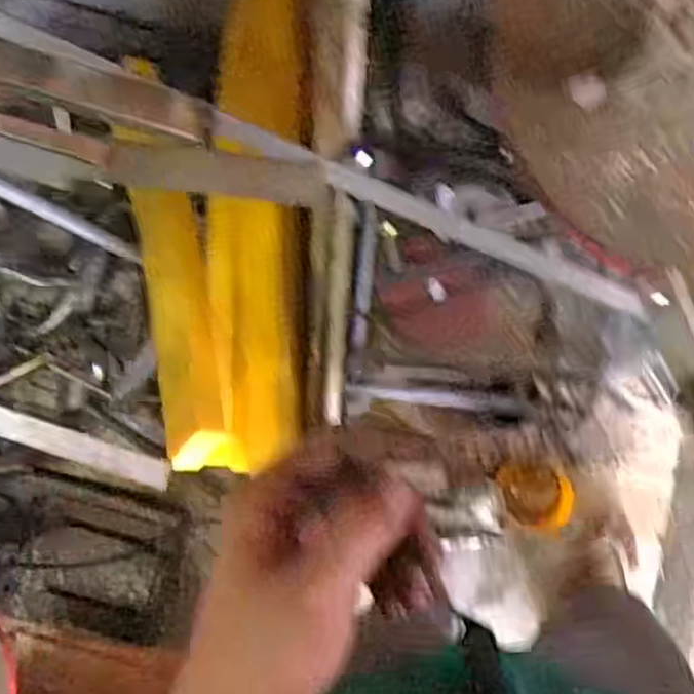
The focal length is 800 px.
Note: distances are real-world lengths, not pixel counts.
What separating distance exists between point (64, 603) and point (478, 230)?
1.00 m

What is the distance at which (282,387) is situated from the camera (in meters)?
1.00

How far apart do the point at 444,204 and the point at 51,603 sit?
3.259ft

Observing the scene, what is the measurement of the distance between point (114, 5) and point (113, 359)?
1.897 feet

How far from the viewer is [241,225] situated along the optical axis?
1013 mm

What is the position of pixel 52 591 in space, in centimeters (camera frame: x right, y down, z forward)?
(-49.3, 41.0, 135.6)

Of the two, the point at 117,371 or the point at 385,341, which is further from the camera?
the point at 117,371

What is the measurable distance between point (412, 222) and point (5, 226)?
0.91 meters

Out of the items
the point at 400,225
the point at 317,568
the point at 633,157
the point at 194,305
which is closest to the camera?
the point at 317,568

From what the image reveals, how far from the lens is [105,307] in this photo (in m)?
1.37

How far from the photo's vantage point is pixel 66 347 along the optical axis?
134.9 centimetres

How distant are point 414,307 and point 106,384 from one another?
747mm

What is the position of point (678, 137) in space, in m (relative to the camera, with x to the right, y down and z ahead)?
(0.168, -0.107, 0.404)

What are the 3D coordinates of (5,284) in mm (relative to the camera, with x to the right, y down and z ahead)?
(-586, -107, 1392)

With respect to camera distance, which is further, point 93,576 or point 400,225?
point 93,576

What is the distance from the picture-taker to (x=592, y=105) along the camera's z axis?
1.340ft

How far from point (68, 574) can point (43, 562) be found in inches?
1.91

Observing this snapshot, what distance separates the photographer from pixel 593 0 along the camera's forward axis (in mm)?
420

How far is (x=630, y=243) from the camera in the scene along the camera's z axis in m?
0.42

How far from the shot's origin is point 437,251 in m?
0.82

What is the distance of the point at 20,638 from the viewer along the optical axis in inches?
44.60

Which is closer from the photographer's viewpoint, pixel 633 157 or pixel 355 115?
pixel 633 157

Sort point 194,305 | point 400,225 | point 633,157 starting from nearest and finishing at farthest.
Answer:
1. point 633,157
2. point 400,225
3. point 194,305
